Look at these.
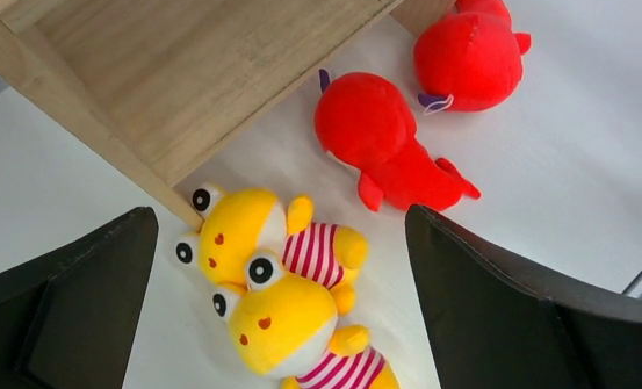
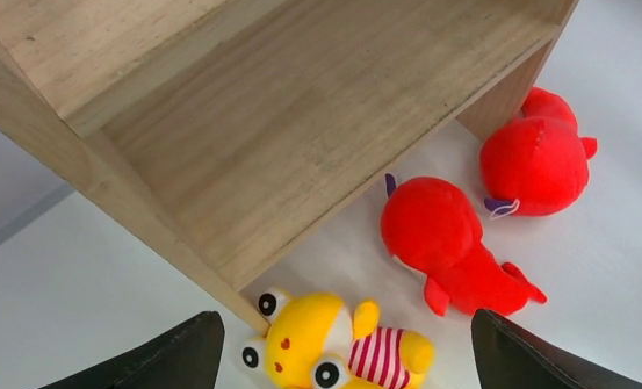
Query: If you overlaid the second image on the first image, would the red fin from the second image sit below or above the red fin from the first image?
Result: Below.
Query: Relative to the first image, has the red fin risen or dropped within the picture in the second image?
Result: Dropped.
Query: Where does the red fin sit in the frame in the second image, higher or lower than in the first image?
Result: Lower.
